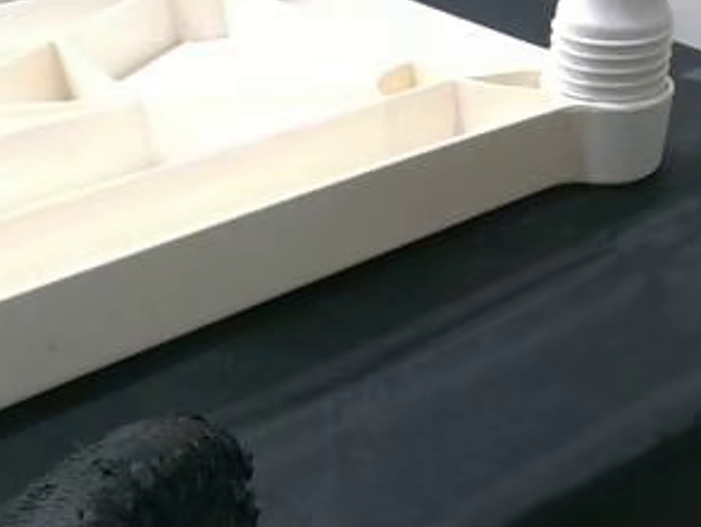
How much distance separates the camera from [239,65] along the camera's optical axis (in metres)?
0.516

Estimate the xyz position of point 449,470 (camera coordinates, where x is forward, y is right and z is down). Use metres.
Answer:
(0.255, 0.026, 0.055)

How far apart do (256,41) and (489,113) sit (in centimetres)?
16.5

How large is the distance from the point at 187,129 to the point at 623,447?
0.761 feet

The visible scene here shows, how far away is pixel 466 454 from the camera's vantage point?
10.23 inches

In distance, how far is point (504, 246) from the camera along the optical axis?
1.157 feet

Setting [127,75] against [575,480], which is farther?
[127,75]

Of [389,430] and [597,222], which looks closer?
[389,430]

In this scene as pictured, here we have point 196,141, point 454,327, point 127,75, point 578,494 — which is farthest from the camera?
point 127,75

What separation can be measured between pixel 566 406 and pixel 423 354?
1.91 inches

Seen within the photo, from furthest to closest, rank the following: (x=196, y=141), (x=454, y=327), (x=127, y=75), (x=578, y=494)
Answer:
(x=127, y=75), (x=196, y=141), (x=454, y=327), (x=578, y=494)

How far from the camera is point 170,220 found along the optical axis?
357 millimetres

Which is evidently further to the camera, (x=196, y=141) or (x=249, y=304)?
(x=196, y=141)

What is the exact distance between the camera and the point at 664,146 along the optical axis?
16.64 inches

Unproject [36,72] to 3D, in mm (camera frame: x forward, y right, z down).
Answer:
(465, -138, -83)

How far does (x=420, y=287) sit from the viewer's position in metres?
0.331

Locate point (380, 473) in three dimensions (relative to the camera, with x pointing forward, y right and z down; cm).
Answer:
(25.7, 0.7, 5.6)

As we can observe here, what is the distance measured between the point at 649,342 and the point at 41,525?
248 millimetres

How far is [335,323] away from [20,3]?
29.1 cm

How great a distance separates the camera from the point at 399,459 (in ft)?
0.856

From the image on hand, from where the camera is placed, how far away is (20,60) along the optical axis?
1.497 feet

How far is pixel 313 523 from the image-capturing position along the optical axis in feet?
0.802

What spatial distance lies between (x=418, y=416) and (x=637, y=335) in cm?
7.7
